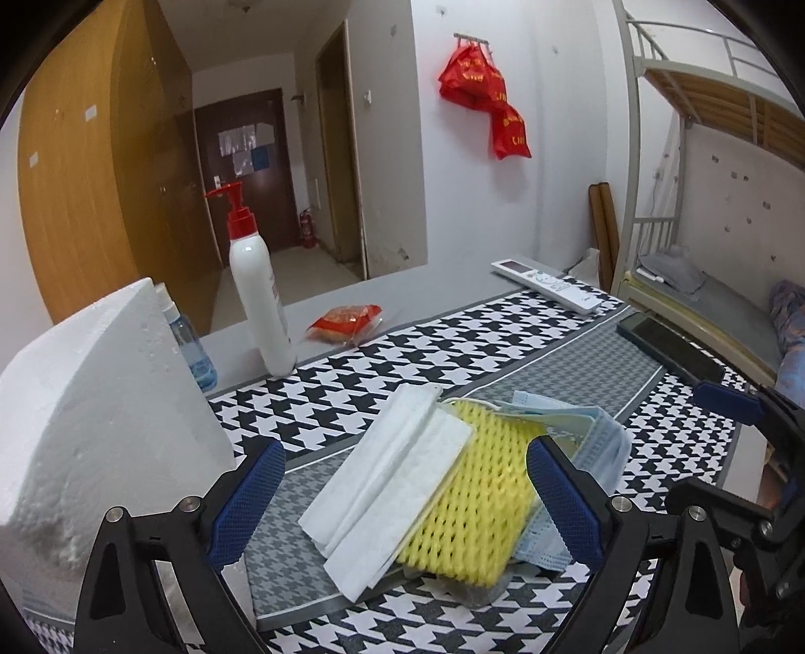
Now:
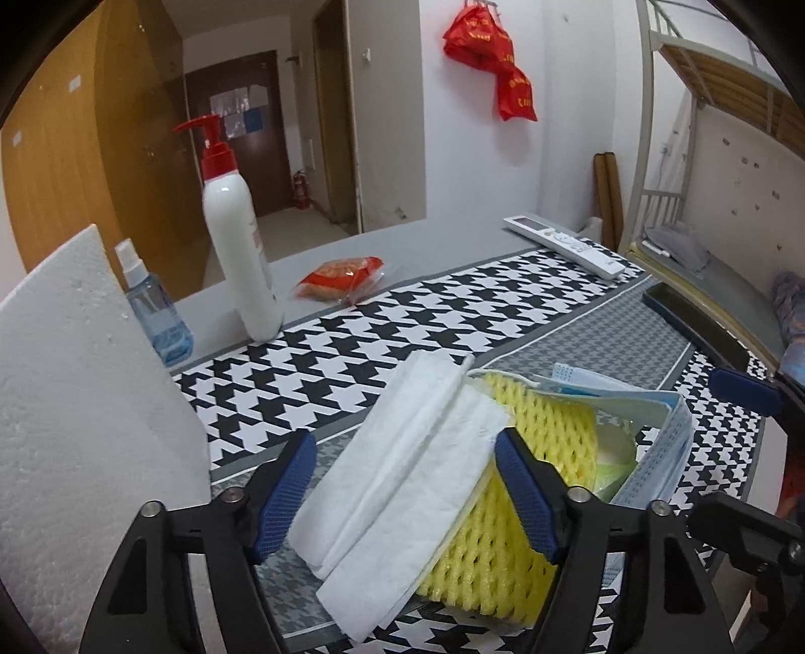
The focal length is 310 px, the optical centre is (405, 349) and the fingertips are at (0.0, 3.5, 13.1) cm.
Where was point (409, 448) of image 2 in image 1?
[394, 454]
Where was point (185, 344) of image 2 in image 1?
[210, 376]
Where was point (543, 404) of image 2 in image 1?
[502, 423]
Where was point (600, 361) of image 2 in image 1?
[568, 389]
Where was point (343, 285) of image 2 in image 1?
[348, 330]
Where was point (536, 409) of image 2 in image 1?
[496, 427]
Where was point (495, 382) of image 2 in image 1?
[464, 407]
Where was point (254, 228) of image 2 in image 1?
[272, 282]
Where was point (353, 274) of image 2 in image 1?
[356, 321]
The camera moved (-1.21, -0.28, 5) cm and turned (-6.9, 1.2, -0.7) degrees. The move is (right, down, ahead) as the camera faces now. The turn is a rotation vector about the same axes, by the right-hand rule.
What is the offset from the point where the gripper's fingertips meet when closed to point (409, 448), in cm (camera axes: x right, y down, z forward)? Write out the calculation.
Match in image 1: (394, 454)
Lens distortion: small
Corrected for the turn = (394, 454) rotated by (6.9, -1.2, 0.7) degrees = (387, 414)
Shift in y = 414 - 448 = -34 px
Pixels from centre = 414 - 349 = 65 px
Depth = (focal length * move down - pixels from centre * move ahead) / shift = (310 * (-0.28) - 65 * 5) / (-34) = (-86.8 - 325) / (-34) = -411.8 / (-34) = 12.1 cm
Right of the camera = (x - centre x) * depth / focal length = (409 - 405) * 12.1 / 310 = 0.2 cm
Down from the camera = (y - centre y) * depth / focal length = (448 - 349) * 12.1 / 310 = 3.9 cm
From the fingertips = (right, down, depth) - fingertips = (0.2, 3.9, 12.1) - (0.0, 3.5, 13.1) = (0.2, 0.4, -1.0) cm
Is that point where the fingertips would close? yes
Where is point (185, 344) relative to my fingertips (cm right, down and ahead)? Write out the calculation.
Match in image 1: (210, 376)
Lens distortion: too large to triangulate
Depth: about 24.8 cm
Right of the camera: about -21.5 cm
Down from the camera: about -0.5 cm
From the fingertips = (right, down, depth) - fingertips = (-21.5, -0.5, 24.8) - (0.0, 3.5, 13.1) = (-21.5, -4.0, 11.7) cm
Is that point where the fingertips would close? no
